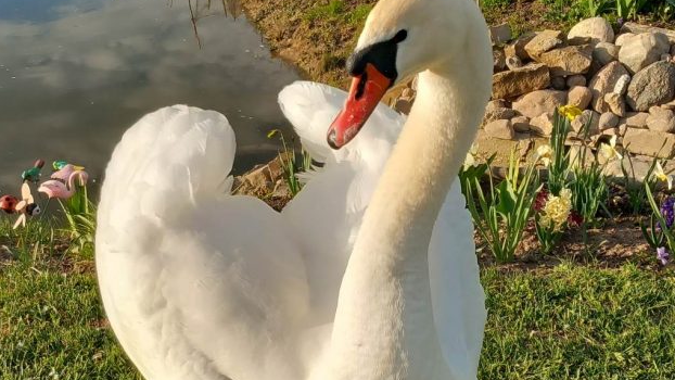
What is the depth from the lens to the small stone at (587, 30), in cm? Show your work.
Opposite edges: (566, 34), (614, 33)
Actual size parallel to the image plane ≈ 39.6 cm
Size in the image = √((614 - 566)² + (34 - 33)²) = 48 px
Focal length ≈ 920 px
Distance from the camera = focal length × actual size / size in the image = 920 × 39.6 / 48 = 759.0 cm
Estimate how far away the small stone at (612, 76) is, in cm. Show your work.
Opposite edges: (591, 80), (630, 80)
Actual size parallel to the image plane ≈ 30.1 cm
Size in the image = 630 - 591 = 39 px
Distance from the camera = focal length × actual size / size in the image = 920 × 30.1 / 39 = 710.1 cm
